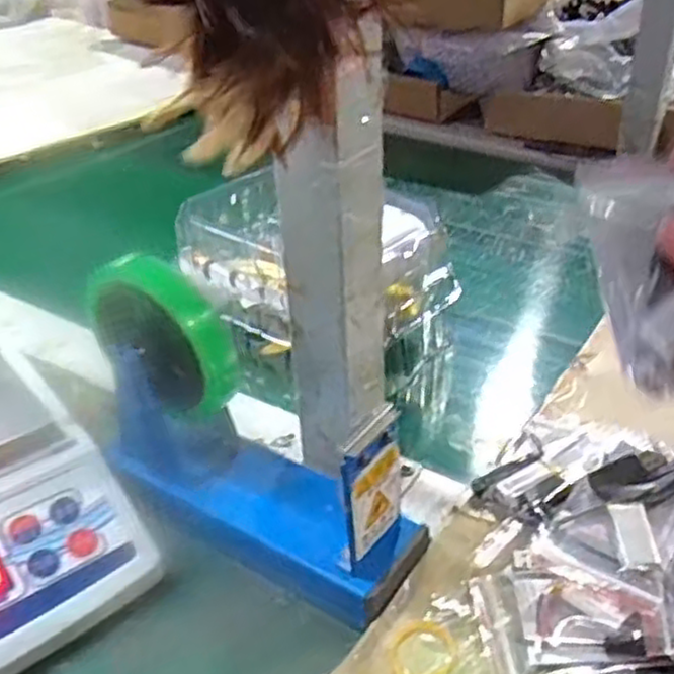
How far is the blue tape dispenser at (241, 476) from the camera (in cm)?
39.2
